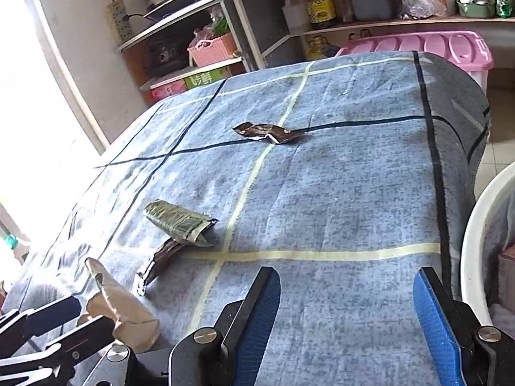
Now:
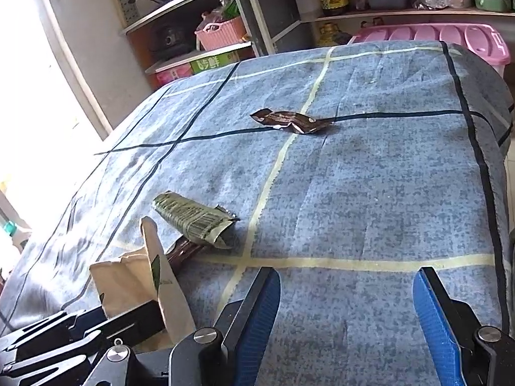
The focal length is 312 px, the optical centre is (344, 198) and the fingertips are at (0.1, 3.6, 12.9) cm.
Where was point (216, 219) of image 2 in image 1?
[196, 221]
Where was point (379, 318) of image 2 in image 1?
[332, 300]
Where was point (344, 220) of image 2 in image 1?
[307, 217]
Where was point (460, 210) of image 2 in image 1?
[411, 205]
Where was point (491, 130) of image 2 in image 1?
[453, 133]
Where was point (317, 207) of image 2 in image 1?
[285, 207]
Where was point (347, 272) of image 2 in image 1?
[308, 262]
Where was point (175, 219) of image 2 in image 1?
[163, 224]
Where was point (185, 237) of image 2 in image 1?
[171, 238]
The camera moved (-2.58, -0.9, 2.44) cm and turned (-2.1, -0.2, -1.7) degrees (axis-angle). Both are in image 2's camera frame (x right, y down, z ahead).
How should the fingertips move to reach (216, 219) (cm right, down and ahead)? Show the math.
In image 1: (196, 221)
Lens distortion: too large to triangulate
Depth by eye ≈ 20.4 cm
Right of the camera ≈ -8.9 cm
Down from the camera ≈ 1.5 cm
From the fingertips = (right, down, depth) - fingertips = (-8.9, 1.5, 20.4) - (0.1, 3.6, 12.9) = (-9.0, -2.1, 7.5) cm
Would the fingertips close on that exact spot? no
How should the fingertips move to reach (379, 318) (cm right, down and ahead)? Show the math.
In image 1: (332, 300)
Lens distortion: small
With the camera's turn undone = (332, 300) rotated by (2.1, 0.2, 1.7) degrees = (330, 287)
Parallax in x = 330 - 379 = -49 px
Pixels from centre = 330 - 344 = -14 px
Depth = (focal length · move right - pixels from centre · move ahead) / parallax = (312 · (-2.58) - (-14) · 2.44) / (-49) = (-804.96 - (-34.16)) / (-49) = -770.8 / (-49) = 15.7 cm
Right of the camera ≈ 1.9 cm
Down from the camera ≈ 6.4 cm
From the fingertips = (right, down, depth) - fingertips = (1.9, 6.4, 15.7) - (0.1, 3.6, 12.9) = (1.8, 2.8, 2.8) cm
Would the fingertips close on that exact spot? no
